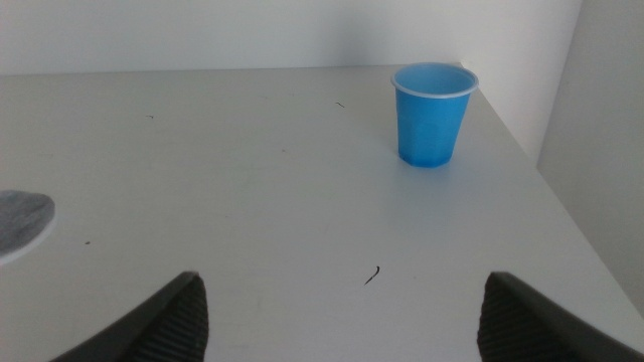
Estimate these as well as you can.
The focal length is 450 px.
camera to the spot at (x=533, y=244) distance pls
No need to be exact.
0.34 metres
How far from the camera would you say the smooth blue plastic cup at (x=433, y=113) is? No need to be exact.
0.38 metres
From the camera's viewpoint, is the spot at (x=20, y=78) closer in than the spot at (x=197, y=163)? Answer yes or no.
no
Which of the two, the spot at (x=578, y=258) or the spot at (x=360, y=117), is further from the camera?
the spot at (x=360, y=117)
